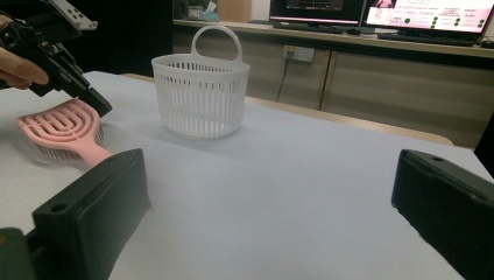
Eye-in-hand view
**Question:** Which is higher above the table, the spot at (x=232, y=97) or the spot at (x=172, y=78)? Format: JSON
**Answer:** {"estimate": "spot at (x=172, y=78)"}

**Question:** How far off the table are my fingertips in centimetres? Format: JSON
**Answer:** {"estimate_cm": 10.8}

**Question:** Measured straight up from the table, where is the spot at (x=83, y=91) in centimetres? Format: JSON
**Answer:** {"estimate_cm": 5.3}

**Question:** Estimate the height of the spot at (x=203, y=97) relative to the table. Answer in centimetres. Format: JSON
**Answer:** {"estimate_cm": 6.1}

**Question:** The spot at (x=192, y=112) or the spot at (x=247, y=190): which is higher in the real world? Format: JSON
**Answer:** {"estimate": "spot at (x=192, y=112)"}

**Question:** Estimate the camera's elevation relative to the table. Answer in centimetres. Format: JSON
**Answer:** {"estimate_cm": 16.8}

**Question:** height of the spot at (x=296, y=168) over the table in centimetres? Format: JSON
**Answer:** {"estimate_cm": 0.0}

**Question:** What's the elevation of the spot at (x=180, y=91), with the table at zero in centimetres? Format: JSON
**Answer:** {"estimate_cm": 6.5}

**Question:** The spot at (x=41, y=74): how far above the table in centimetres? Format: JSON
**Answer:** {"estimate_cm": 8.3}

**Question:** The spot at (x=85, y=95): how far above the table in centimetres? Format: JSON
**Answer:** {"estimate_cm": 4.7}

